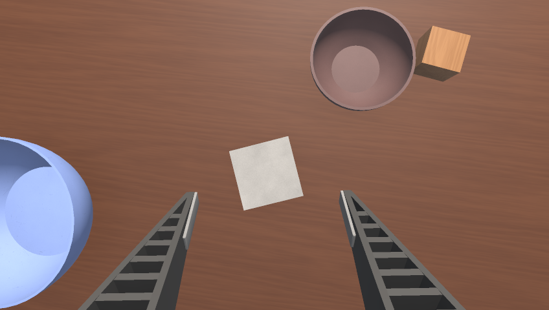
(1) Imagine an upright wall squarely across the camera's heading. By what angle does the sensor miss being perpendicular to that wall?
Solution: 4°
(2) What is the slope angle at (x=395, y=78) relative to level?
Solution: 53°
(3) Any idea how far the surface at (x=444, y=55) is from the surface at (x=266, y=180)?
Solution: 8in
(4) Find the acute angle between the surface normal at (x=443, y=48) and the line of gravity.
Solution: 0°
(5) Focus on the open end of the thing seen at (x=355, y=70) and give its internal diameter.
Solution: 4in
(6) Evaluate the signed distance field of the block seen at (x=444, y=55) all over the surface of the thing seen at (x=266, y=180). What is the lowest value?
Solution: 5in
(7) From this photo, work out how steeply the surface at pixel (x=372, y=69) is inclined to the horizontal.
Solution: 0°
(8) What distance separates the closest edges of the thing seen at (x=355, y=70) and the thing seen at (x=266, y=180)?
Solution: 2in
